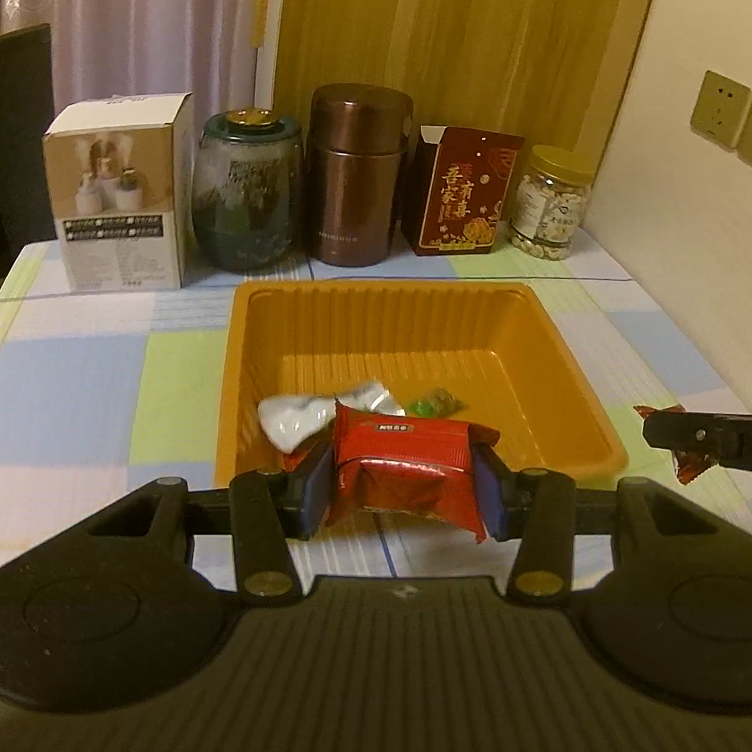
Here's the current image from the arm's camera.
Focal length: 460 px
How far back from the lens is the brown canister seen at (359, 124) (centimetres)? 43 cm
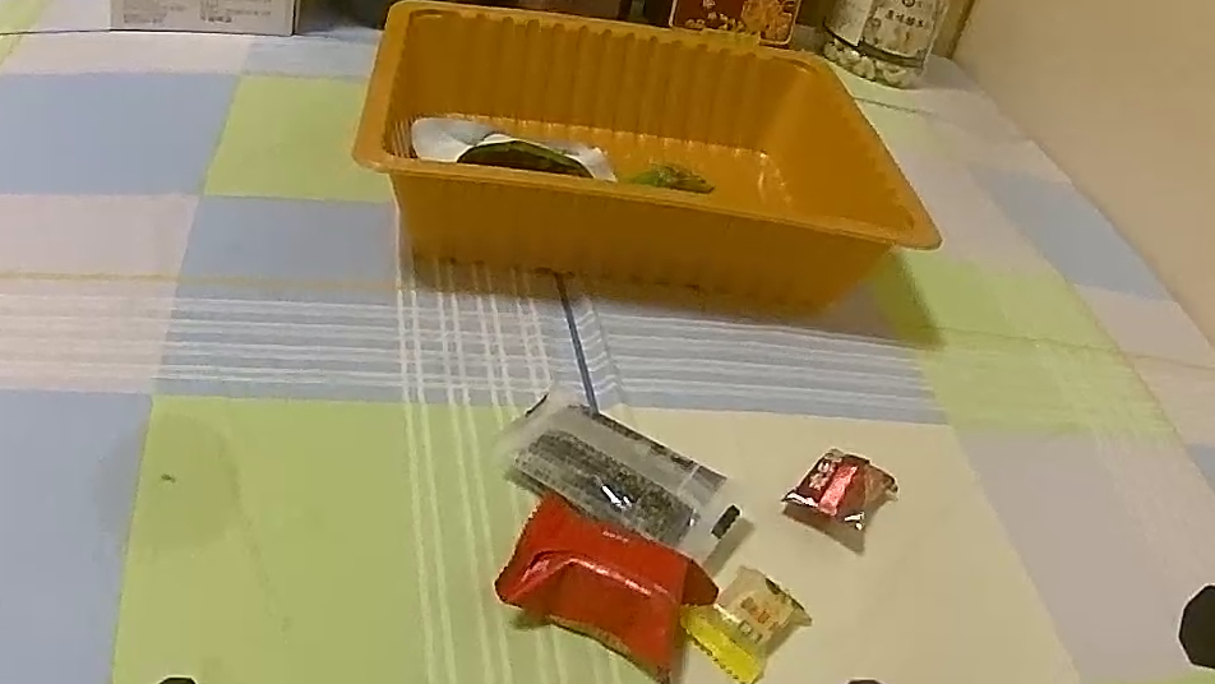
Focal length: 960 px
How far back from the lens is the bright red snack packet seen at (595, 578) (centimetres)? 30 cm
